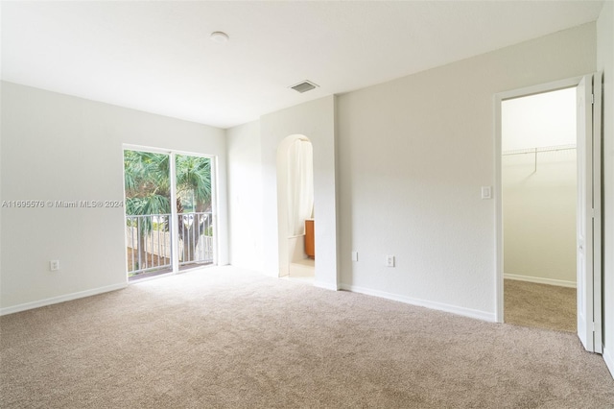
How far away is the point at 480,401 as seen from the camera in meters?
1.58

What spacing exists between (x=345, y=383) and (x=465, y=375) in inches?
31.4

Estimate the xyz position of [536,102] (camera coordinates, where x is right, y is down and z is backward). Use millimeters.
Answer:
(3056, -1359, -3662)

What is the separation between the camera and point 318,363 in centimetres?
198

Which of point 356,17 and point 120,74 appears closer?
point 356,17

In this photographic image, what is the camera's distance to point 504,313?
2.73 metres

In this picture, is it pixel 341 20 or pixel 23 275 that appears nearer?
pixel 341 20

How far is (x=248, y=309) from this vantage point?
3002 millimetres

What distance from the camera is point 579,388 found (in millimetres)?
1672

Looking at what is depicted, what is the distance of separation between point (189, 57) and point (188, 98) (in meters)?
1.16

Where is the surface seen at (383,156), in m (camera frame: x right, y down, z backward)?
(0.90, -0.56, -3.24)

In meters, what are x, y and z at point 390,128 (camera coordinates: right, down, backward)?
(0.97, -0.88, -3.17)

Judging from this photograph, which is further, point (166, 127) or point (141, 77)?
point (166, 127)

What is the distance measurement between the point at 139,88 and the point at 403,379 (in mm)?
3918

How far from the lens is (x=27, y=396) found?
1.69 metres

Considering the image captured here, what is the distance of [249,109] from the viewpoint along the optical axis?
413cm

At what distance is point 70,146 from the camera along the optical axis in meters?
3.45

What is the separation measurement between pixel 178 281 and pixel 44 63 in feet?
9.77

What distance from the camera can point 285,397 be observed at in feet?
5.37

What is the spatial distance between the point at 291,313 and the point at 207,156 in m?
3.34

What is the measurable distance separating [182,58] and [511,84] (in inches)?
119

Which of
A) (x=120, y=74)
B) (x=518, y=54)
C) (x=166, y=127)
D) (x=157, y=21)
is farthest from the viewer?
(x=166, y=127)

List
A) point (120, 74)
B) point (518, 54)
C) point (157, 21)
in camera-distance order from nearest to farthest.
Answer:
point (157, 21), point (518, 54), point (120, 74)
